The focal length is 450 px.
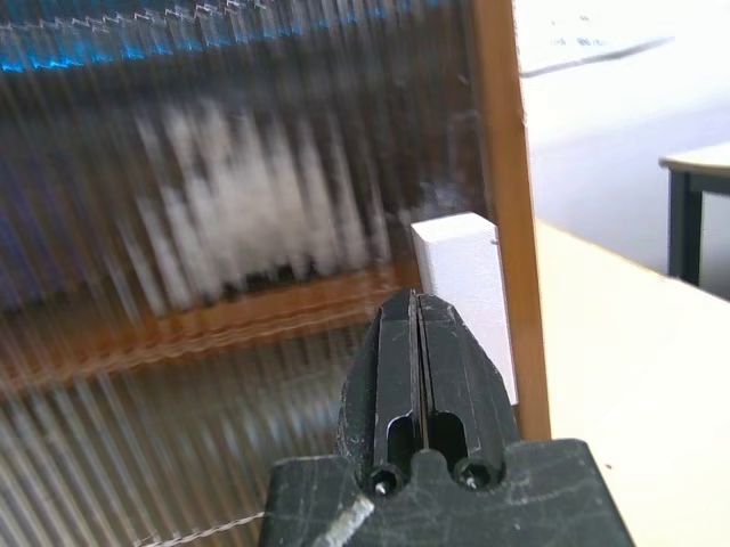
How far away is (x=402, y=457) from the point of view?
0.221 ft

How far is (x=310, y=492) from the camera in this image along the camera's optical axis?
5.9 cm

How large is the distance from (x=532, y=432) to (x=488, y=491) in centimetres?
11.0

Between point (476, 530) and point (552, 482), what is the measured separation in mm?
12

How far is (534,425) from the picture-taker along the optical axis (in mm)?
155

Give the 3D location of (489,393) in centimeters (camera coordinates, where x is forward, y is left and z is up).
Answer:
(7.3, -2.1, -2.0)

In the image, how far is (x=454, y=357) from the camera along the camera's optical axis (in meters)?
0.081

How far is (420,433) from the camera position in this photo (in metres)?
0.071

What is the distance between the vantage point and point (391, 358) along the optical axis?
0.080 meters

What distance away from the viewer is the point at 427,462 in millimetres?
62

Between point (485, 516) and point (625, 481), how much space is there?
0.235 metres

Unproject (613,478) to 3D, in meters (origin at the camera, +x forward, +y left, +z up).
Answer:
(0.240, -0.137, -0.111)

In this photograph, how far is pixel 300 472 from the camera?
0.204 feet

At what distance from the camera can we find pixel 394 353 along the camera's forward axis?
0.081 meters

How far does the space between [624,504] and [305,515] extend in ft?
0.768

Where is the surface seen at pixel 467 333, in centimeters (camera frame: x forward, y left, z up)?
(8.9, -2.1, -1.2)
